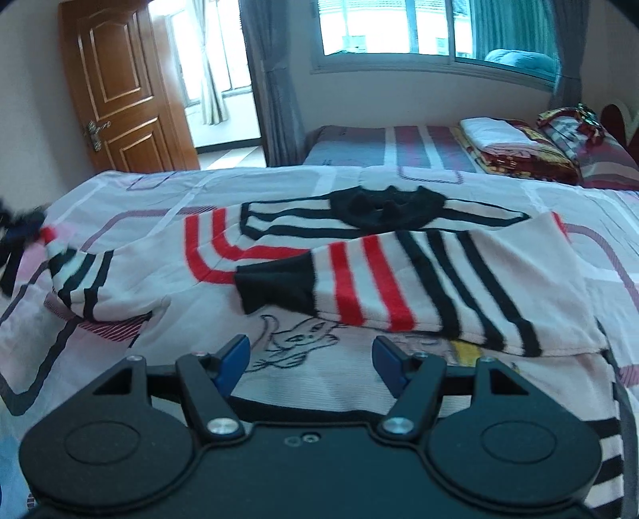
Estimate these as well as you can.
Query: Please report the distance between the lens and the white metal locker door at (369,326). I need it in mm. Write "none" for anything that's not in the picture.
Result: none
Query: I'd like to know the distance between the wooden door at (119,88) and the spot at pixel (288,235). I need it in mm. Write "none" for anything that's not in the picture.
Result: Roughly 1897 mm
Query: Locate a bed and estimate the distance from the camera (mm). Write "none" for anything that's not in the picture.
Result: (279,179), 462 mm
